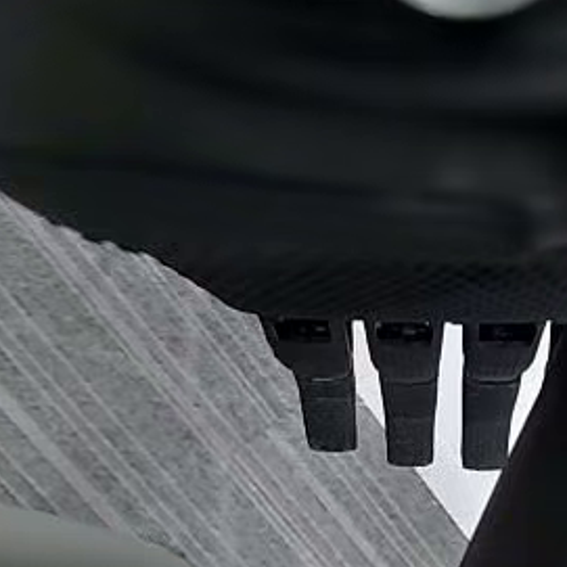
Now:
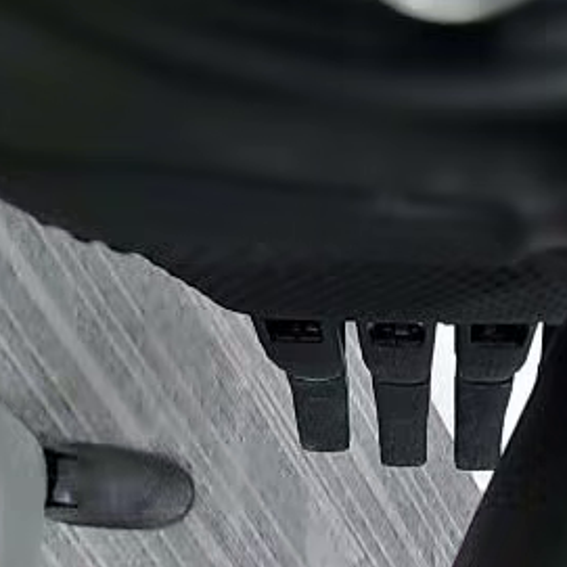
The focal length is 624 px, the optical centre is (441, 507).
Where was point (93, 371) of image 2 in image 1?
[79, 480]
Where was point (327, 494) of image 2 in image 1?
[318, 559]
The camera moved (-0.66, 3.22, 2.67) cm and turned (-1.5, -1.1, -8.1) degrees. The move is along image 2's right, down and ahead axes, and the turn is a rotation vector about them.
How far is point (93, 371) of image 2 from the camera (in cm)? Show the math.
Match in image 1: (79, 480)
Lens distortion: small
With the camera's turn undone = (79, 480) rotated by (1.5, 1.1, 8.1) degrees = (102, 415)
Parallax in y = 415 − 371 = 44 px
Pixels from centre = 415 − 507 = -92 px
Depth = (focal length × move down − pixels from centre × move ahead) / parallax = (624 × 3.22 − (-92) × 2.67) / 44 = (2009.28 − (-245.64)) / 44 = 2254.92 / 44 = 51.2 cm
